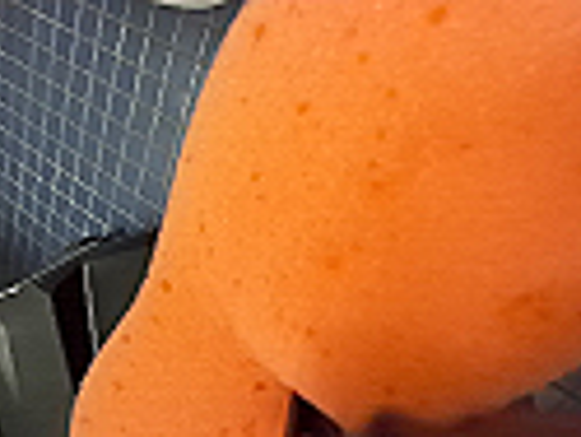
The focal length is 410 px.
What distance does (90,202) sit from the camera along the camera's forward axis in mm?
776

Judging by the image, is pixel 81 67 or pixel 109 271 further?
pixel 81 67

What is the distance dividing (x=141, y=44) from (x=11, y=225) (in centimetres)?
58.9

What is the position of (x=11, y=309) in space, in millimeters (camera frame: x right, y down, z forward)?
(-356, 116, 489)

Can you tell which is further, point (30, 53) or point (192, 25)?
point (30, 53)

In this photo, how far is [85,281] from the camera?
484 millimetres

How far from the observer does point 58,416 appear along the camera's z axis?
0.473 metres

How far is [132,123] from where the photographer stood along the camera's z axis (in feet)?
2.239

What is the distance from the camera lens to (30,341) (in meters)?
0.480

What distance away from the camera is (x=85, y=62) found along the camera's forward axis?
691 mm

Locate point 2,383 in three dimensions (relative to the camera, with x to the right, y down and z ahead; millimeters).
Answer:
(-399, 229, 527)

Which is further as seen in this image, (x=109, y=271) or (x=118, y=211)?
(x=118, y=211)

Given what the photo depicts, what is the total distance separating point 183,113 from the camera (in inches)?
25.01

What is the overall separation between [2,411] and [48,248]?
16.28 inches

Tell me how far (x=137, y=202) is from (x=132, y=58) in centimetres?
24.6

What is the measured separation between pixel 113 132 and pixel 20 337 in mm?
376

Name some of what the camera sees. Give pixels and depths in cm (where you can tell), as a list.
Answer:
- floor (67,127): 75.3 cm
- orange sponge (425,211)

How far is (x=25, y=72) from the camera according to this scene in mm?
762
